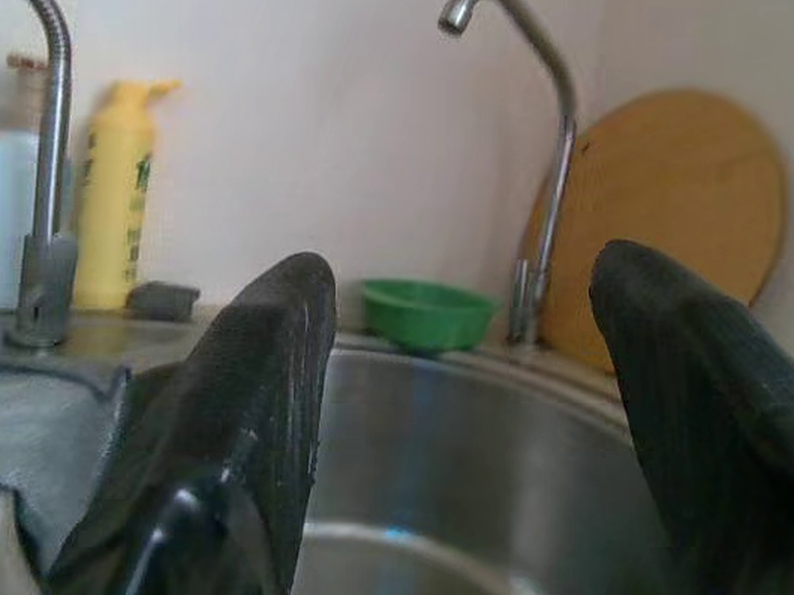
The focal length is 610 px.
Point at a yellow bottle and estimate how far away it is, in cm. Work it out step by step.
Pixel: (110, 213)
Edge pixels: (88, 309), (140, 81)
Span in the image = √((140 - 88)² + (309 - 81)²) = 234 px
Physical span ≈ 19.7 cm
Distance = focal length · physical span / span in the image = 610 · 19.7 / 234 = 51.4 cm
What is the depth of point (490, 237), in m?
0.726
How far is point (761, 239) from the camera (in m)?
0.520
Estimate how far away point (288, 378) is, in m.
0.068
